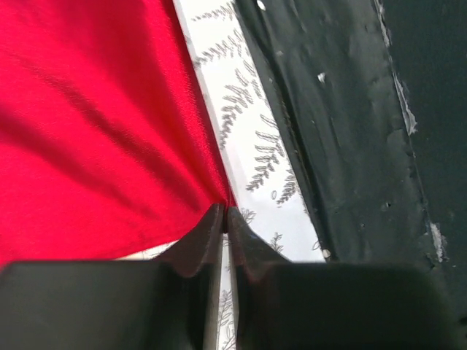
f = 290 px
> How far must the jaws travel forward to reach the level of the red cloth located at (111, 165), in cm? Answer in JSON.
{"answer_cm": 2.0}
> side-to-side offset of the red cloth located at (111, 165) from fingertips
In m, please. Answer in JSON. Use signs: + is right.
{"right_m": -0.061}
